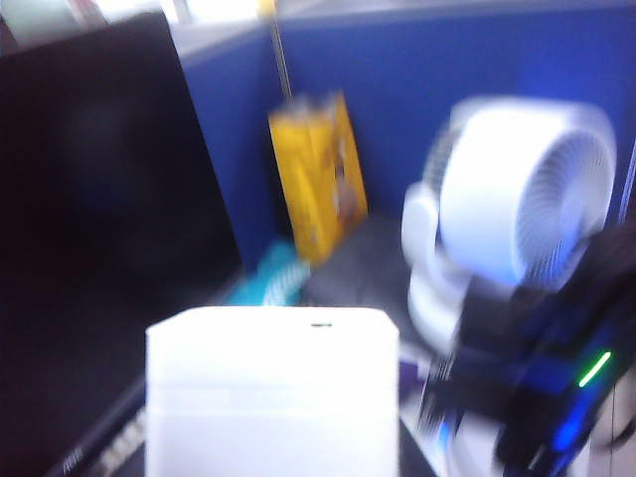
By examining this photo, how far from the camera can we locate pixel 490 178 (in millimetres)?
481

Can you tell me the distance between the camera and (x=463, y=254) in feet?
1.773

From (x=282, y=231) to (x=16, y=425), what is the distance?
63.1 centimetres

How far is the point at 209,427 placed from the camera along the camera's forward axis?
7.0cm

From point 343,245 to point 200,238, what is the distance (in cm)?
31.3

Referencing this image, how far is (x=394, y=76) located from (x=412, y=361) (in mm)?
471

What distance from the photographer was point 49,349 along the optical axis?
41.4cm

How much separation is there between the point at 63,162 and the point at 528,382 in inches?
16.38

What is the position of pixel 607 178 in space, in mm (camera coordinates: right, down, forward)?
(328, -72, 530)

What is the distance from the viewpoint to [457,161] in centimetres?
51.8

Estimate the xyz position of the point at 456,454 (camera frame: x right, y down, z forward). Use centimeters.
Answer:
(16.5, 27.3, 57.5)

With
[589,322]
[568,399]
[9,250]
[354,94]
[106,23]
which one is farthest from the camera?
[354,94]

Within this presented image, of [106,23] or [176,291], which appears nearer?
[106,23]

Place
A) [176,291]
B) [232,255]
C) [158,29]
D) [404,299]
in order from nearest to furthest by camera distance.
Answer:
[158,29], [176,291], [232,255], [404,299]

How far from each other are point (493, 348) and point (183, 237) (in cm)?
38.0

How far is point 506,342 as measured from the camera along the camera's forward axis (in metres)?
0.305

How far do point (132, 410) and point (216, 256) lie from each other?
0.253m

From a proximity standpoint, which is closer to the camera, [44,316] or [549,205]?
[44,316]

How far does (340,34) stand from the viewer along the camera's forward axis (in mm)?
784

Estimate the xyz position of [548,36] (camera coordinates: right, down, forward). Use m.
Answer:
(0.307, -0.282, 0.629)

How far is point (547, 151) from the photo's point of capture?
45.7 cm

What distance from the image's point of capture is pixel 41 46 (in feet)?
1.200

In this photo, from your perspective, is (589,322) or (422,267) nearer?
(589,322)
